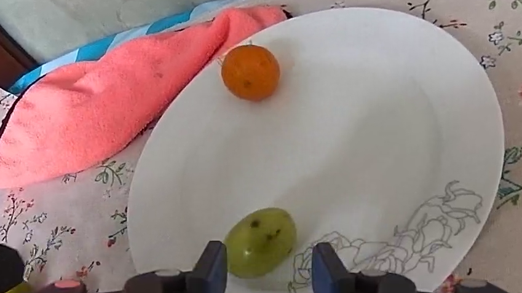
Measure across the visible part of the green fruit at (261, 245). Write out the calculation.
True span ≈ 2.6 cm
Endpoints: (241, 220), (277, 265)
Span in the image = sqrt((277 - 241)^2 + (265 - 220)^2) = 58 px
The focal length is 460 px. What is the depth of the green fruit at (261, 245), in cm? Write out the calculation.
Distance from the camera = focal length * true span / span in the image = 460 * 2.6 / 58 = 20.6 cm
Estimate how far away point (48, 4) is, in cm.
45.6
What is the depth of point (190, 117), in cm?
28.5
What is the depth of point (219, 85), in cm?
29.1
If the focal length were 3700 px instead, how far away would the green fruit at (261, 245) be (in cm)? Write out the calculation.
Distance from the camera = focal length * true span / span in the image = 3700 * 2.6 / 58 = 165.9 cm
